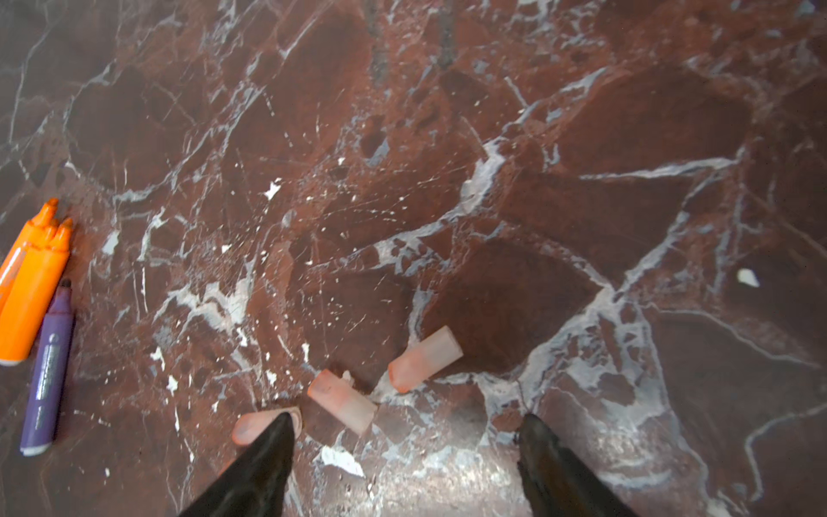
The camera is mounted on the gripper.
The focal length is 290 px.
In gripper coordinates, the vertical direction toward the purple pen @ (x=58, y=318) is down.
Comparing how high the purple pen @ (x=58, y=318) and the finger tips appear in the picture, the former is higher.
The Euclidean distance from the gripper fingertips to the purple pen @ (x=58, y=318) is 0.299 metres.
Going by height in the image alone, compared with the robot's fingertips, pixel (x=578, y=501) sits lower.
